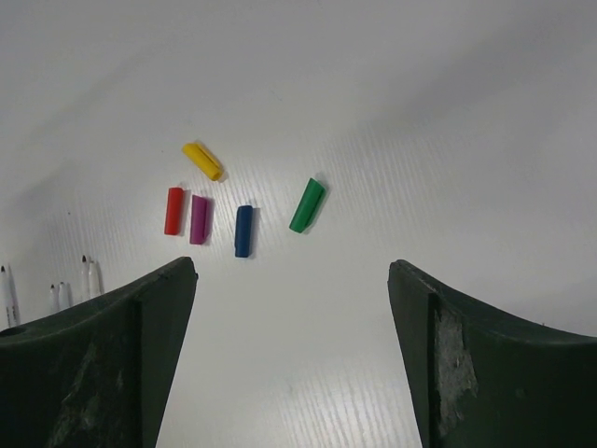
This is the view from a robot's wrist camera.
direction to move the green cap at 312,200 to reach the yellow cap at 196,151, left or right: left
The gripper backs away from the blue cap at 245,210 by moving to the right.
